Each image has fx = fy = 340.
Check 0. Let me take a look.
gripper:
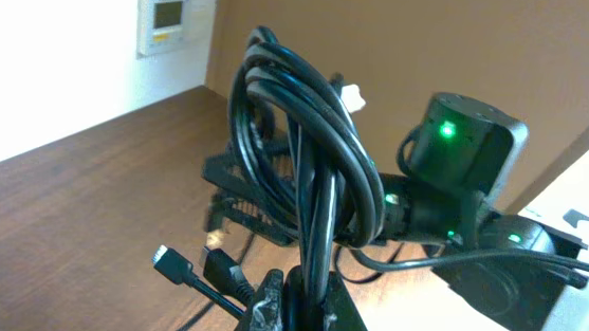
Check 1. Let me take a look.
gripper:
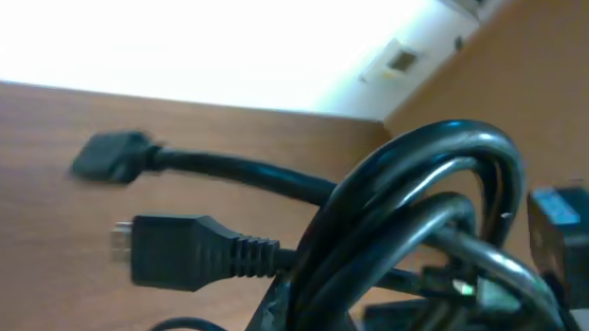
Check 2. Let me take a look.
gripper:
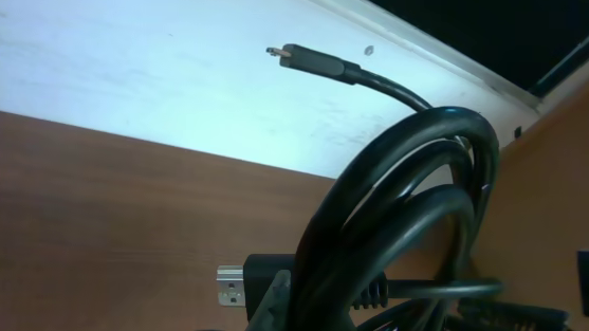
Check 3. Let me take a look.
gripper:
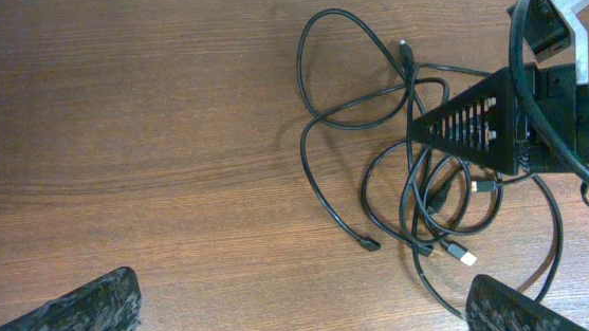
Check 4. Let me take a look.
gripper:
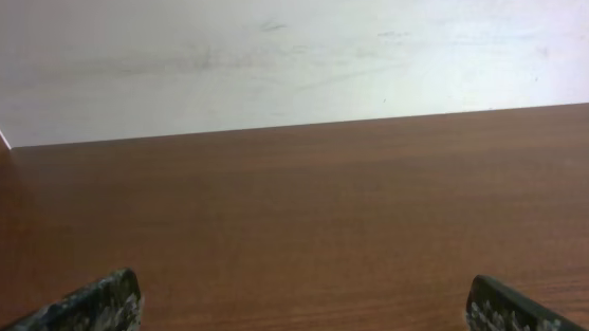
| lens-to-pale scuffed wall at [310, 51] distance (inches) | 22.5 |
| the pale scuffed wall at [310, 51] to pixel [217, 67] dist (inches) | 6.3 |
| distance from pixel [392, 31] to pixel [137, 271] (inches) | 19.5 |
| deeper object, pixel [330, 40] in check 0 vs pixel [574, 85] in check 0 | pixel [330, 40] in check 0 |
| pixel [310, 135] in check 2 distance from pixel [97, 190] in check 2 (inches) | 16.1 |
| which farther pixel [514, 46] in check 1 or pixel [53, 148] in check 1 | pixel [514, 46] in check 1 |
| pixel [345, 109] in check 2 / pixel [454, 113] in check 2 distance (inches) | 24.6 |
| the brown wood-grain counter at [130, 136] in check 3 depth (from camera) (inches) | 16.5 |
